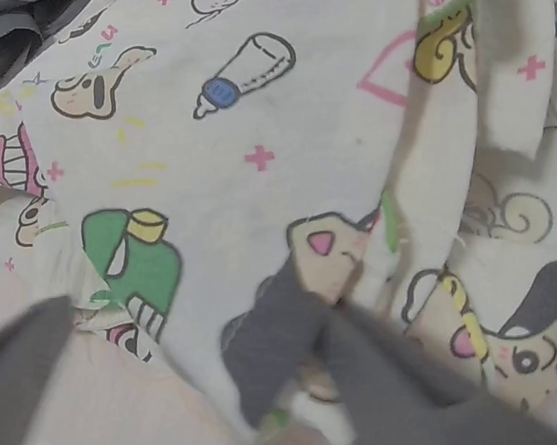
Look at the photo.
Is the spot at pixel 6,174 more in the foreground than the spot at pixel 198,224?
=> Nope
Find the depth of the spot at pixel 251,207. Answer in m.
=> 0.098
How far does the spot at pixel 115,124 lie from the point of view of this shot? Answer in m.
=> 0.120
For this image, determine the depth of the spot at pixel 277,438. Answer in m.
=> 0.101
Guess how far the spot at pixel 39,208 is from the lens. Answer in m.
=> 0.157
